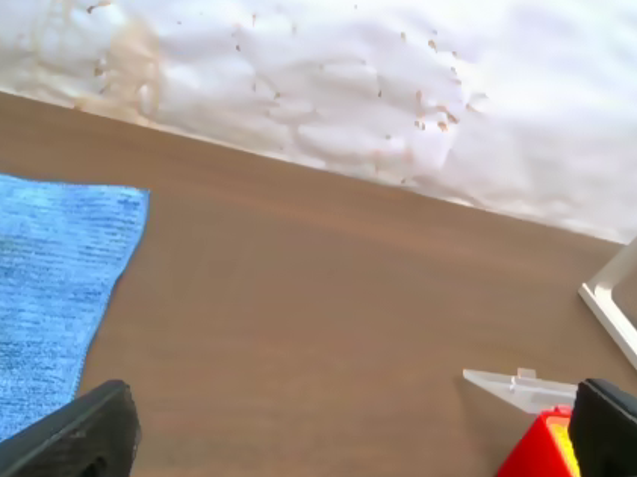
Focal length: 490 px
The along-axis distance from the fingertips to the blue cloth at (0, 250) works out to 203 mm.
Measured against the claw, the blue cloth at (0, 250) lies left.
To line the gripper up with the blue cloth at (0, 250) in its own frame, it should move 246 mm to the left and 87 mm down.
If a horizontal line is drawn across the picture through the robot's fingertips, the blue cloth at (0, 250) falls above it.
